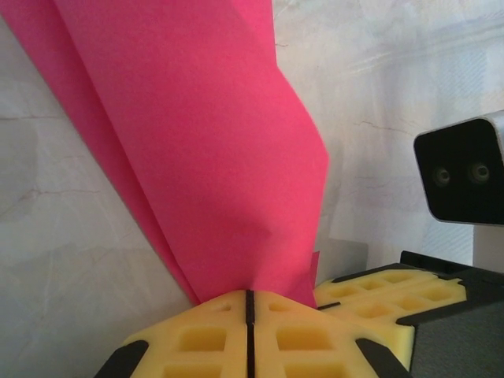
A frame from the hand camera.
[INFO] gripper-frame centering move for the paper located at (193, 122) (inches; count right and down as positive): [-0.6, -2.1]
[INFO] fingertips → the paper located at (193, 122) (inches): 2.2
